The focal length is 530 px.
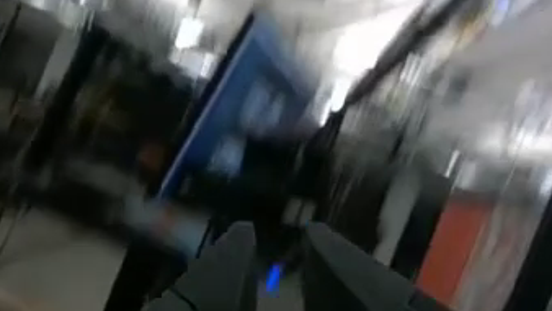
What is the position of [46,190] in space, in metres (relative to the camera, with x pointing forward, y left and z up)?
(1.121, 0.504, -0.077)

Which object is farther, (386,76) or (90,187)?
(386,76)

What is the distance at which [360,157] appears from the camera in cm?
446.0

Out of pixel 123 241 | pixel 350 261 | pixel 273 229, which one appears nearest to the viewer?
pixel 350 261

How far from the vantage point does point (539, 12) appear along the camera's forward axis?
363.0cm

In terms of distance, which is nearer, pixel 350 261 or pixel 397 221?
pixel 350 261

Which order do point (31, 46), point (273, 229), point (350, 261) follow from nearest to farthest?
point (350, 261) < point (273, 229) < point (31, 46)

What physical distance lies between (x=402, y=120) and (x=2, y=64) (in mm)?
3362

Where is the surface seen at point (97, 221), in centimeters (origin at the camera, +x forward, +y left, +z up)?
(111.0, 38.5, -14.2)

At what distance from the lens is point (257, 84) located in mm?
1146

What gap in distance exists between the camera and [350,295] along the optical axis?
0.08 m

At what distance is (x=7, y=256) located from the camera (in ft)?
10.77

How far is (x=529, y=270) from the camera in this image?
2.300 ft

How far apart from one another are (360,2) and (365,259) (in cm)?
432.6

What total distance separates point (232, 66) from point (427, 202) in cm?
374.2

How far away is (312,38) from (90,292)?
260.9 centimetres

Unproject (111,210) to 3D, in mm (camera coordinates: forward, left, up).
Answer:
(1141, 363, -121)

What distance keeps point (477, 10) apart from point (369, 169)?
1452 mm

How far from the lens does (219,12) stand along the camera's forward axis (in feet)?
14.61

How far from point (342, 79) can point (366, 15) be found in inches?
21.24

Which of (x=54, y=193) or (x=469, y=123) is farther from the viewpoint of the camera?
(x=469, y=123)

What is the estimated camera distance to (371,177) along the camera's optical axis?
448.0 centimetres

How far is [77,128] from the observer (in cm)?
127.0
